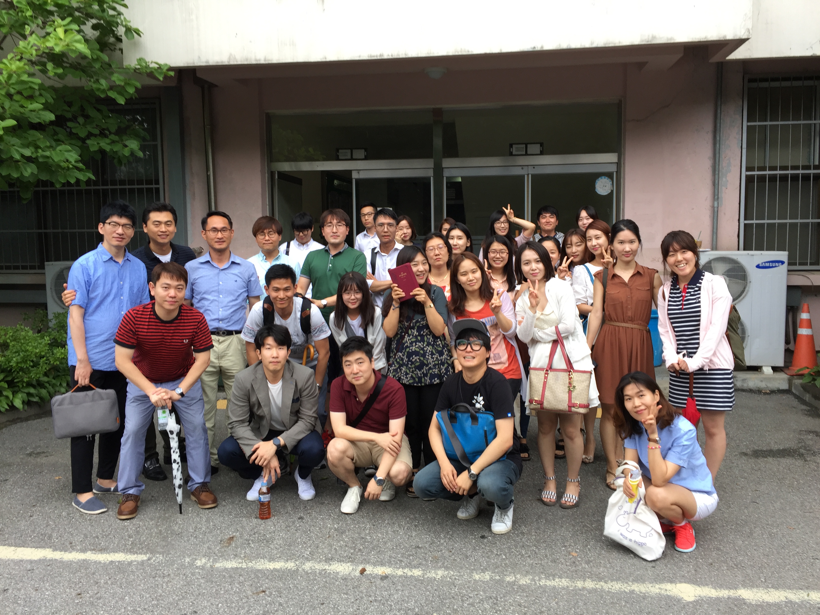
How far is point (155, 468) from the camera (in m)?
4.553
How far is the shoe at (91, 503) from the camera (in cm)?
399.8
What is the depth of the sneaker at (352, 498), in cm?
409.4
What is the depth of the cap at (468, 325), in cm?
360.0
